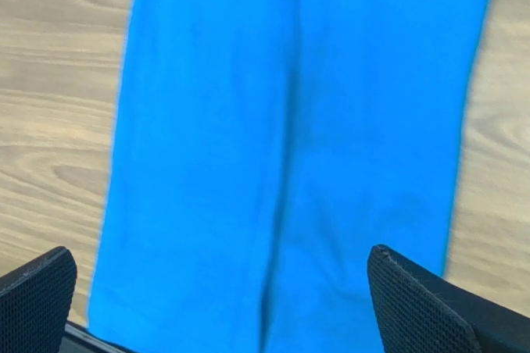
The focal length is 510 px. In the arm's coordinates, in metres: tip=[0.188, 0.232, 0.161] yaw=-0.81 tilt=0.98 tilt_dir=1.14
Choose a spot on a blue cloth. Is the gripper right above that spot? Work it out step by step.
Blue cloth: pixel (303, 30)
Going straight down, the gripper lands at: (361, 233)
Offset right in the image ≈ -0.031 m
Offset up in the image ≈ 0.117 m
Image right, in the arm's axes = (cos(yaw), sin(yaw)) = (cos(-0.81), sin(-0.81)) = (0.689, -0.724)
Image up, in the arm's axes = (-sin(yaw), cos(yaw)) = (0.724, 0.689)
Move = offset right × image right + offset up × image up = -0.031 × (0.689, -0.724) + 0.117 × (0.724, 0.689) = (0.063, 0.103) m
Goal = tip + move = (0.188, 0.232) + (0.063, 0.103) = (0.251, 0.335) m
Length of the move = √(0.063² + 0.103²) = 0.121 m
Lined up (within 0.02 m)? 0.121 ≥ 0.02, so no
